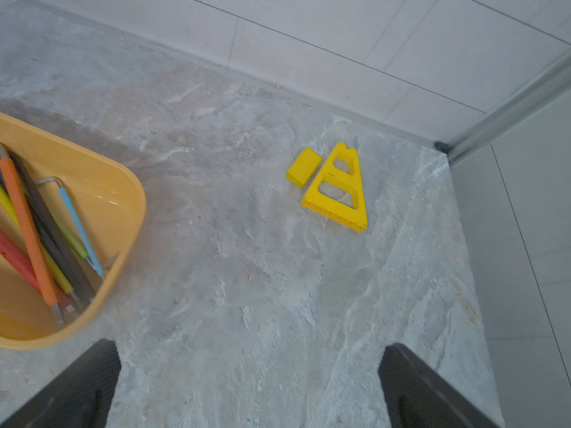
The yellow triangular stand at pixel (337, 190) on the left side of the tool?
No.
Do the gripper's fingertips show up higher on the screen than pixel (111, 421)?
Yes.
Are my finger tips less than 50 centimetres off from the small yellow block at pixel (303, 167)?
Yes.
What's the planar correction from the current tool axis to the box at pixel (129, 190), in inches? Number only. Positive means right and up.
-5.4, -1.9
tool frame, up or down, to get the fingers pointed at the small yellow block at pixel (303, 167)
down
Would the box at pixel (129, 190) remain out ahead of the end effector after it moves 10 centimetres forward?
Yes.
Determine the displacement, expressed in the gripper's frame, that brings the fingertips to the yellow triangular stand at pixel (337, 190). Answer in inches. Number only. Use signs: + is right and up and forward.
5.2, -4.0, 12.8
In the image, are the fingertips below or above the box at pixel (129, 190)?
Below.
